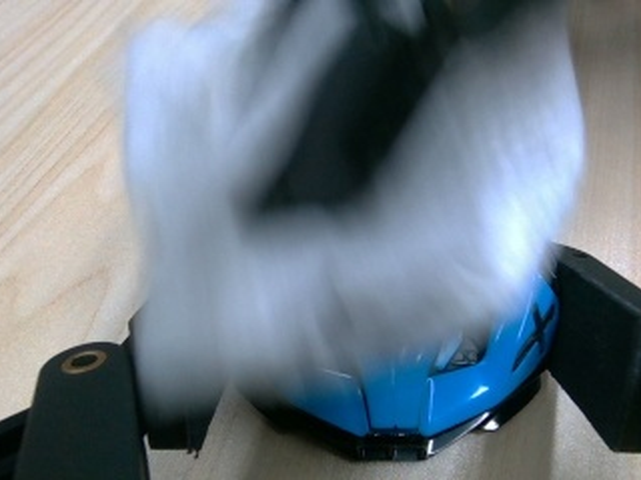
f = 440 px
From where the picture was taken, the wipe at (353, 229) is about 0.065 metres away.
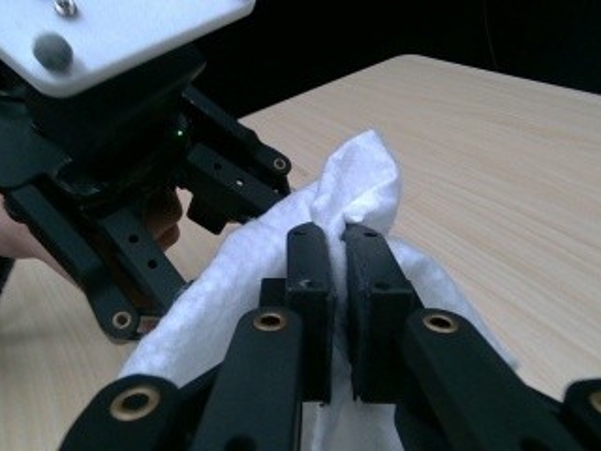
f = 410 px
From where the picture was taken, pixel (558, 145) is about 0.378 metres away.
